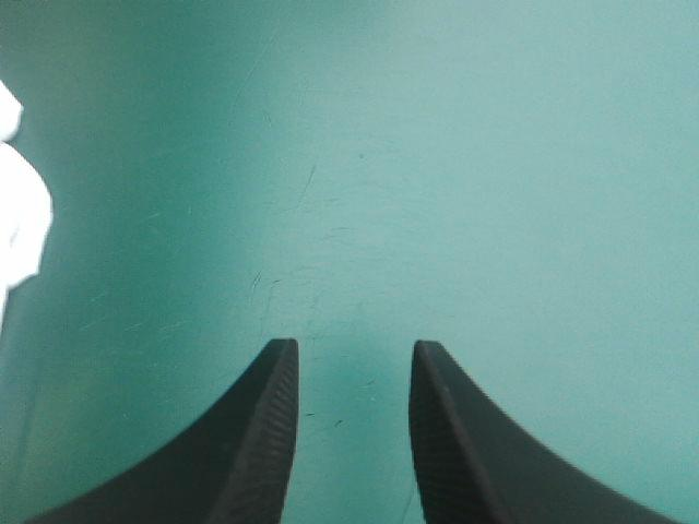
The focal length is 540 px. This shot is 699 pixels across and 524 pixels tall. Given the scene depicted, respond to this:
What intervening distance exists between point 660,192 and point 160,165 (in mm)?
349

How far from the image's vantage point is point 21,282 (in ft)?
1.197

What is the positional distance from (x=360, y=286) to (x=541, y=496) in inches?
11.80

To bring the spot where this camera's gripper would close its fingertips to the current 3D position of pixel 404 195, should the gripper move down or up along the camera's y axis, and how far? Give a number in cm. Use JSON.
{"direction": "up", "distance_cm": 6.1}

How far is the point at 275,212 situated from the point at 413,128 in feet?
0.379

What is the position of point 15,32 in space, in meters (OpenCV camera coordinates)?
(-0.248, -0.153, 0.406)

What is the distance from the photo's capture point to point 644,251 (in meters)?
0.367

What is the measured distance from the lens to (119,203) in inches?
14.83

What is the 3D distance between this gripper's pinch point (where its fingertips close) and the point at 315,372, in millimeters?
239

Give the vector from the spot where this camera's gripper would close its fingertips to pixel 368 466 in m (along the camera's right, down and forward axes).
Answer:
(0.011, 0.112, 0.218)

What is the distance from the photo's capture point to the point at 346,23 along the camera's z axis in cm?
40.6

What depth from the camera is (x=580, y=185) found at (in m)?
0.378

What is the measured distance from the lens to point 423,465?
106 millimetres

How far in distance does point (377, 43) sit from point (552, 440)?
0.979 feet

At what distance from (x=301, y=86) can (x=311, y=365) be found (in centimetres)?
19.9

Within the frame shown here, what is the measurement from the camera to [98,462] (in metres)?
0.342

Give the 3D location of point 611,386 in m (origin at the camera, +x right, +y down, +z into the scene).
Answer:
(0.168, 0.096, 0.348)

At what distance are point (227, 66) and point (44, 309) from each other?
0.211 m

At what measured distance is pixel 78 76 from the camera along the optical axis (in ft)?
1.304

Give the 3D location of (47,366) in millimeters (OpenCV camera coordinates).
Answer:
(-195, 84, 353)

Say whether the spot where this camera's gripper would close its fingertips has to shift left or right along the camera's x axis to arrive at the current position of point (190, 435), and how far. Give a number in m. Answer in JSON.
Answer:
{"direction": "left", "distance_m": 0.025}

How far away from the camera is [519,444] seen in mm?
79
